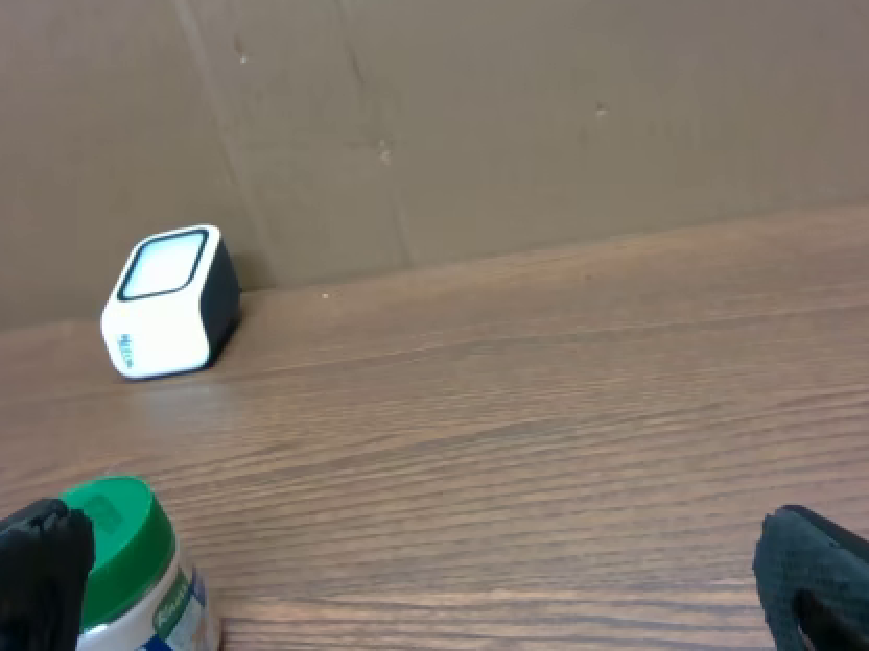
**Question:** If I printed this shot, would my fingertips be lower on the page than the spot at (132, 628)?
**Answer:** no

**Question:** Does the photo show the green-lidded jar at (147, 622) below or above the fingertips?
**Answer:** below

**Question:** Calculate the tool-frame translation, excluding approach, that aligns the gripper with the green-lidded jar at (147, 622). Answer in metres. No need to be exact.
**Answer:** 0.11 left, then 0.16 down

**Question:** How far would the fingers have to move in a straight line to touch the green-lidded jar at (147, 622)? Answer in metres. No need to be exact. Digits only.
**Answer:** 0.23

